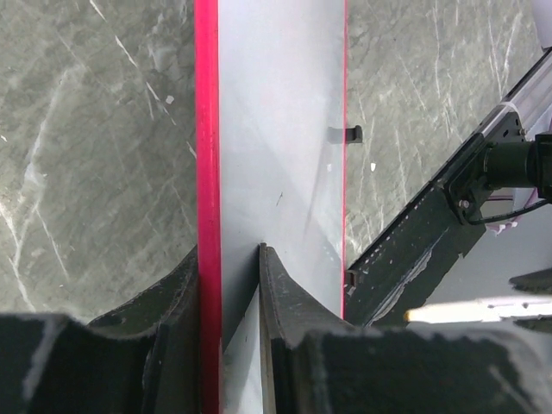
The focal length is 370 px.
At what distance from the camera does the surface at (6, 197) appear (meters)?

0.248 m from the camera.

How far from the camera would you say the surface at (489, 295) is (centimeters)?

The depth is 58.4 cm.

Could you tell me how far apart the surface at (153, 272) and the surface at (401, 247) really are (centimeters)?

Somewhere around 30.6 cm.

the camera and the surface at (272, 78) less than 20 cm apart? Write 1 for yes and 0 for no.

1

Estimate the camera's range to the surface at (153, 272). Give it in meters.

About 0.307 m from the camera.

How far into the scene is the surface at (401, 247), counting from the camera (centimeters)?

Approximately 47.1 cm.

